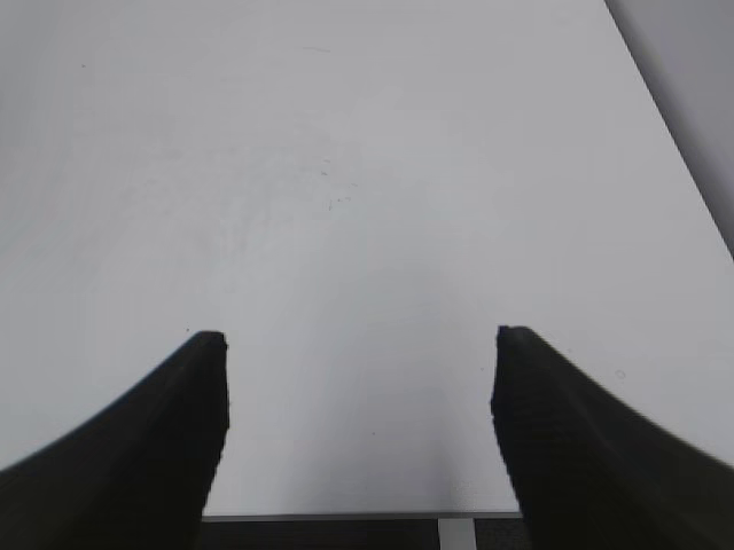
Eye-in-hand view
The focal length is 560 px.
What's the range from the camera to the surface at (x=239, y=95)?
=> 53.5 cm
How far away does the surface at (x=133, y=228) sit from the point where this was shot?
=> 43.8 cm
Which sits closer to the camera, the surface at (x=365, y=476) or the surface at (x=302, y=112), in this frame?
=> The surface at (x=365, y=476)
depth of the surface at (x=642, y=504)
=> 6.4 cm
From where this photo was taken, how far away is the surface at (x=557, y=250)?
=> 44.0 cm
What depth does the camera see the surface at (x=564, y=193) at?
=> 47.7 cm
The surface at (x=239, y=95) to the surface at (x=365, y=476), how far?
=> 36.6 cm
